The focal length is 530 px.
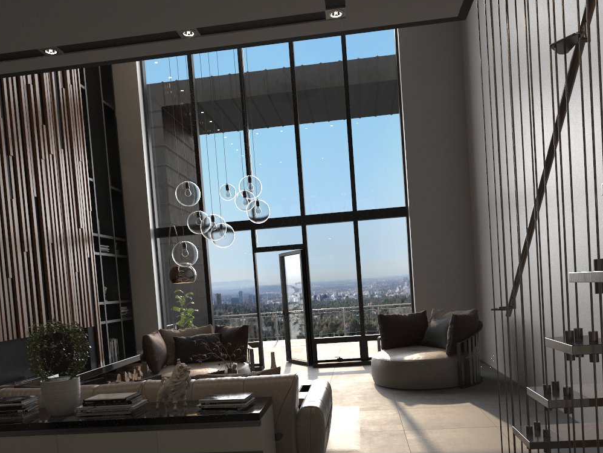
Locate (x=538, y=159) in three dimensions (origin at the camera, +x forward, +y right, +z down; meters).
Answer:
(5.35, 2.32, -0.64)

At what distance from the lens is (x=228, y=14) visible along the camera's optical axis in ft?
8.80

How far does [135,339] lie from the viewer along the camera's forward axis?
8792 millimetres

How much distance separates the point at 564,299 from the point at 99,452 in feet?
13.2

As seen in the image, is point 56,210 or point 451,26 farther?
point 451,26

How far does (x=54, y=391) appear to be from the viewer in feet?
9.51

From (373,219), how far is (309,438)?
609 centimetres

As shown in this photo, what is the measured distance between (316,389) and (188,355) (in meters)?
3.79

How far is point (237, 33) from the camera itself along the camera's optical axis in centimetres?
287

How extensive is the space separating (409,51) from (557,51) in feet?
24.1

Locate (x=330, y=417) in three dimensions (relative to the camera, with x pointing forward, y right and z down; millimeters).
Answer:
(3675, 214, 1375)

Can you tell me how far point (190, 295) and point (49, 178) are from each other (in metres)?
3.22

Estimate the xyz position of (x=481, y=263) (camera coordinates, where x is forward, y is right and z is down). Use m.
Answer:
(7.88, 2.68, 0.55)

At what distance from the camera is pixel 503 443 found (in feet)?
13.0

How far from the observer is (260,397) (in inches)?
121

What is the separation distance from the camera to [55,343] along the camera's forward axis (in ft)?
22.3

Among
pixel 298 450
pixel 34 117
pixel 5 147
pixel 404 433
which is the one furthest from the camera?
pixel 34 117

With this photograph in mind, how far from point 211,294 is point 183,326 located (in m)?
0.77

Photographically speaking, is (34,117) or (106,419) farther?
(34,117)

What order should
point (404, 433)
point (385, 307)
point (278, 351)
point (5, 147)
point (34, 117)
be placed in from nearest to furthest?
point (404, 433), point (5, 147), point (34, 117), point (385, 307), point (278, 351)

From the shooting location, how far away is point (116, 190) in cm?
889

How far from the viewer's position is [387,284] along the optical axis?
872 centimetres

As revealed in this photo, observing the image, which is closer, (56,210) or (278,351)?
(56,210)
